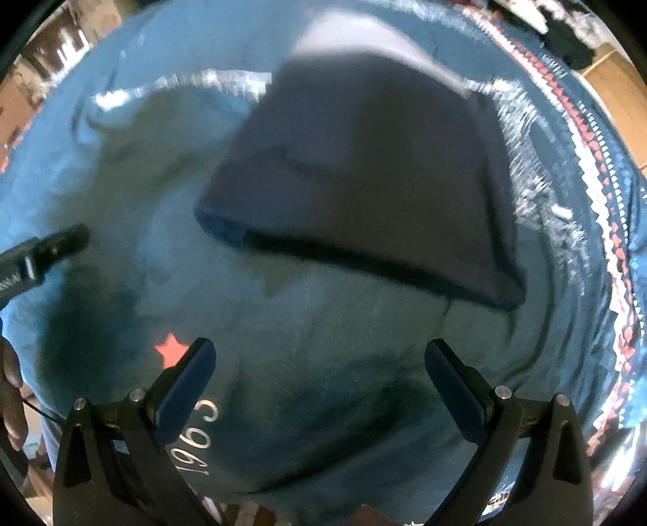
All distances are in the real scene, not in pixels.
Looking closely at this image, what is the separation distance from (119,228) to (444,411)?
307mm

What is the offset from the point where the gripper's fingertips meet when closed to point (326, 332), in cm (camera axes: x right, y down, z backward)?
(0.2, 0.2, -2.8)

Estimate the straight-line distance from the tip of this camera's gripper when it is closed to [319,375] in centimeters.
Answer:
3.7

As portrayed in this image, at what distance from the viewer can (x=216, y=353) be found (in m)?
0.15

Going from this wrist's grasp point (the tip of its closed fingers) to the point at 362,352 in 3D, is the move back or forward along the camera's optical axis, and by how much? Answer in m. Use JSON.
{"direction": "forward", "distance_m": 0.028}

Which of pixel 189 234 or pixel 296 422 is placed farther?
pixel 189 234

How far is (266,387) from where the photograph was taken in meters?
0.15

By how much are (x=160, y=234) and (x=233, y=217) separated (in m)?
0.08

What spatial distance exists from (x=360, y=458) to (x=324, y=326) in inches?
4.01

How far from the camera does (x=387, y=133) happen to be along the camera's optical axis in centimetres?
15.9

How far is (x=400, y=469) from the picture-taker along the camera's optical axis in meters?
0.14

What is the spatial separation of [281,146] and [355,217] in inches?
2.74

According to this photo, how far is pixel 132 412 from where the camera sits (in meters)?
0.05

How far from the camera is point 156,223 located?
0.17m

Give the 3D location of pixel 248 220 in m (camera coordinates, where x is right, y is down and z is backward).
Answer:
(-0.044, -0.031, -0.143)

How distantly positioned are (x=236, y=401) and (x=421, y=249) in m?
0.16

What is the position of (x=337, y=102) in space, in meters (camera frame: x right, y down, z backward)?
(0.011, -0.129, -0.158)

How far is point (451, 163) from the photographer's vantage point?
0.541 feet

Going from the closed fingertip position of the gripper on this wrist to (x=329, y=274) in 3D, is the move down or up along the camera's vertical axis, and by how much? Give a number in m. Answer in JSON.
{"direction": "up", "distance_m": 0.035}

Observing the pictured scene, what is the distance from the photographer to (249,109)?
20.1 centimetres

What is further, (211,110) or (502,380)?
(211,110)

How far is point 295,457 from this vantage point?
0.14m

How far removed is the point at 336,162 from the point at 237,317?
0.393 ft

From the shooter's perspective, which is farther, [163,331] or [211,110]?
[211,110]

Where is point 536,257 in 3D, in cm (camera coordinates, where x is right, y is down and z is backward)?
(21.2, -1.5, -17.9)
